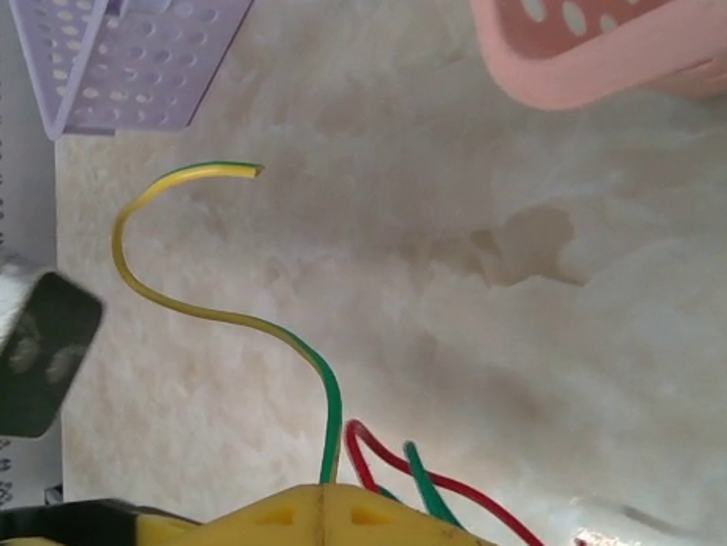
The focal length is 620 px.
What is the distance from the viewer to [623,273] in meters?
0.193

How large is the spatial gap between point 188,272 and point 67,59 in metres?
0.150

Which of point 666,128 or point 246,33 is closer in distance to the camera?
point 666,128

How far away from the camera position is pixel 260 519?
0.077 metres

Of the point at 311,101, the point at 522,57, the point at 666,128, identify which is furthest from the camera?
the point at 311,101

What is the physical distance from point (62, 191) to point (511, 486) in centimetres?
50.9

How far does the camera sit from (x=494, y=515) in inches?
9.01

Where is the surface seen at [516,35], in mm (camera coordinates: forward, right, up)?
(125, 30, 47)

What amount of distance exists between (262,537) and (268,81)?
28.4 centimetres

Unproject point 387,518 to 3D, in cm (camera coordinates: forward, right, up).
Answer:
(7.8, 0.3, -3.1)

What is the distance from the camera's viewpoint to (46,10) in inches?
15.23

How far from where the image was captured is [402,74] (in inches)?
10.00

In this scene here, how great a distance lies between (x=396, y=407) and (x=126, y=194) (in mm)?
299

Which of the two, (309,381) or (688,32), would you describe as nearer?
(688,32)

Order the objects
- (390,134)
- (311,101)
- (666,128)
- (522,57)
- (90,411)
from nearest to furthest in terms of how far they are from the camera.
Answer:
(522,57)
(666,128)
(390,134)
(311,101)
(90,411)

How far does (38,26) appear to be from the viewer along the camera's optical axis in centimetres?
37.5

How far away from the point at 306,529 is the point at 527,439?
0.159m

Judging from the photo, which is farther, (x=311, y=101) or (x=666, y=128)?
(x=311, y=101)

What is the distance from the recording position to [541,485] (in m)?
0.215

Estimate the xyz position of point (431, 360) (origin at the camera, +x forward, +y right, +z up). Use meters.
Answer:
(0.249, 0.027, -0.035)

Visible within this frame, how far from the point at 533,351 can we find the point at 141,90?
250mm

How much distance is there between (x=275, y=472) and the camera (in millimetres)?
329

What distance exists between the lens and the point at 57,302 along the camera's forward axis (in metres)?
0.151
